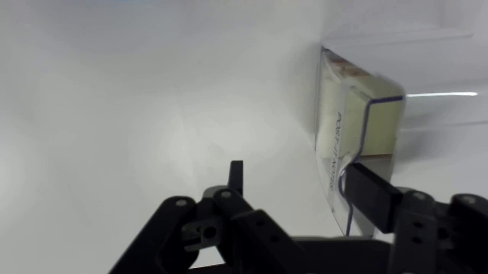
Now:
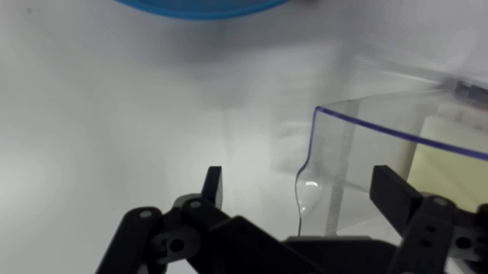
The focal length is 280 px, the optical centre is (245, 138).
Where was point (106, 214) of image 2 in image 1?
[78, 168]
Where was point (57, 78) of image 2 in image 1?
[24, 54]
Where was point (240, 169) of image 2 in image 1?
[185, 122]
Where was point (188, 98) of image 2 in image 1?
[135, 65]
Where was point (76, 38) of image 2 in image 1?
[36, 20]
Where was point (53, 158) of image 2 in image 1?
[28, 122]
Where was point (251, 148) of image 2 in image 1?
[191, 104]
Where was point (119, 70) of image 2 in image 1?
[75, 45]
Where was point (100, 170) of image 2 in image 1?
[69, 130]
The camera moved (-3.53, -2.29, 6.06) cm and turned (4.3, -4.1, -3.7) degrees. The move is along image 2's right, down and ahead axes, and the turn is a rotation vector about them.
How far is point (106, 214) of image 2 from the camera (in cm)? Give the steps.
Match in image 1: (78, 168)
Lens distortion: small
Corrected for the turn = (78, 168) rotated by (-4.3, 4.1, 3.7) degrees = (101, 178)
Shift in y = 178 - 214 = -36 px
Pixels from centre = 178 - 138 = 40 px
Depth = (focal length · move down - pixels from centre · move ahead) / shift = (280 · (-2.29) - 40 · 6.06) / (-36) = (-641.2 - 242.4) / (-36) = -883.6 / (-36) = 24.5 cm
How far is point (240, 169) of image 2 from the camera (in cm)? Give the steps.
Match in image 1: (185, 122)
Lens distortion: small
Corrected for the turn = (185, 122) rotated by (-4.3, 4.1, 3.7) degrees = (206, 140)
Shift in x = 206 - 240 = -34 px
Pixels from centre = 206 - 245 = -39 px
Depth = (focal length · move right - pixels from centre · move ahead) / shift = (280 · (-3.53) - (-39) · 6.06) / (-34) = (-988.4 - (-236.34)) / (-34) = -752.06 / (-34) = 22.1 cm
